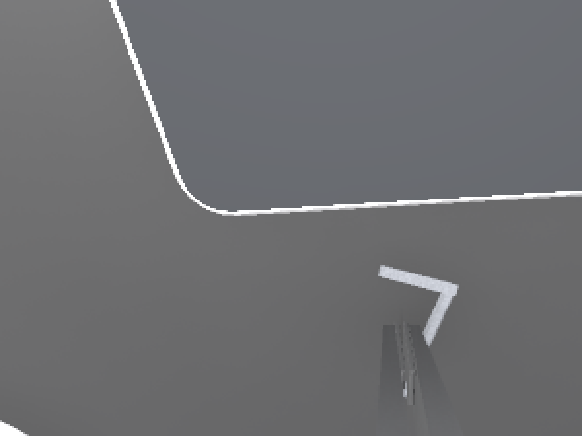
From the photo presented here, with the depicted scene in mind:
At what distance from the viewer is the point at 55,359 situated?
0.164 meters

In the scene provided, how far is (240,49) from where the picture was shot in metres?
0.090

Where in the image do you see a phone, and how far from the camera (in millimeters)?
[481, 20], 78 millimeters

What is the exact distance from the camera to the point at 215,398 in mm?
159

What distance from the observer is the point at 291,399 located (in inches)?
5.99

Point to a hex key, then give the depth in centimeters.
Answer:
(431, 285), 11.5 centimeters

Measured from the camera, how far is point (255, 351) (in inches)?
5.65

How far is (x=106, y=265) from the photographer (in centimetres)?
13.8

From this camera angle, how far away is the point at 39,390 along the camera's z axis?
0.175 metres
